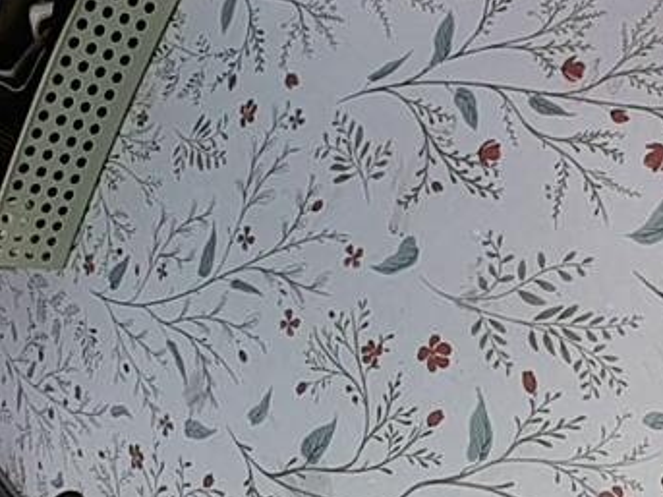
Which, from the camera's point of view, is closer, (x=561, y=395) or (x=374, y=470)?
(x=561, y=395)

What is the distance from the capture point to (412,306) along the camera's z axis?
1.000 ft

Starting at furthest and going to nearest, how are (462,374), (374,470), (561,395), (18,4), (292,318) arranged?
(18,4) → (292,318) → (374,470) → (462,374) → (561,395)

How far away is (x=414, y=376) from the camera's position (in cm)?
29.9

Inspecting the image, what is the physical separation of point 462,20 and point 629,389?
0.189 meters

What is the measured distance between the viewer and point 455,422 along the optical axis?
282 mm

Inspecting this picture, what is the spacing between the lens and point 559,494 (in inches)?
9.65

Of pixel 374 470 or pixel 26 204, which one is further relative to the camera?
pixel 26 204

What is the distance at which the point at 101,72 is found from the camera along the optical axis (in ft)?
1.539

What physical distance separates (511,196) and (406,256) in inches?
2.35

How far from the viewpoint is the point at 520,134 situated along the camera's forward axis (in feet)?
0.912

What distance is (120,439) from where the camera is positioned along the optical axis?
0.456 m

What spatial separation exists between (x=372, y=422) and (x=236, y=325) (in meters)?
0.110

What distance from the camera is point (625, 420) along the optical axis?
9.14 inches

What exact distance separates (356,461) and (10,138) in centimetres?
34.7

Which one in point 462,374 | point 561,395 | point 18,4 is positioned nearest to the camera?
point 561,395

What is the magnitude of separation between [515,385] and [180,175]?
0.274 meters

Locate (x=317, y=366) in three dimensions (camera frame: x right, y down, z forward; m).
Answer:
(-0.007, 0.061, 0.339)

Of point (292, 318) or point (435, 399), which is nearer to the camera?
point (435, 399)

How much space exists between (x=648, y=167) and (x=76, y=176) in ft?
1.391

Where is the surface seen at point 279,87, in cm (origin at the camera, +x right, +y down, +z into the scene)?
(-3.2, -9.6, 38.6)

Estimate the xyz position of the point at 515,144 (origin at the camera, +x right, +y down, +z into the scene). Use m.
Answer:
(0.080, -0.045, 0.279)

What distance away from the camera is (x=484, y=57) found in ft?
0.967
